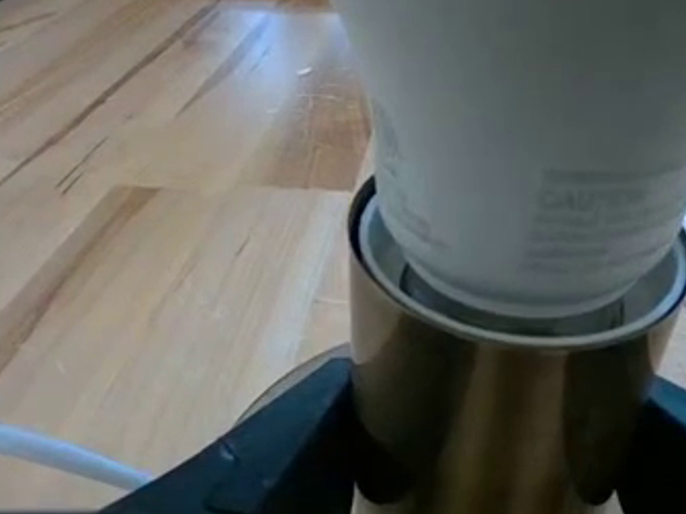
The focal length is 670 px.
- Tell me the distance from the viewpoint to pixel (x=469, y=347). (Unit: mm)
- 68 mm
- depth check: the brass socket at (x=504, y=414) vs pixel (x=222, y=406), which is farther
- Pixel (x=222, y=406)
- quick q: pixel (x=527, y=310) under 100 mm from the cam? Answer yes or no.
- Yes
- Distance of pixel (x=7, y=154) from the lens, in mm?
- 284 mm
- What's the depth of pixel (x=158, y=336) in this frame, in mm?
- 183 mm
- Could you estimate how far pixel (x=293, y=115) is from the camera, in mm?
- 301 mm
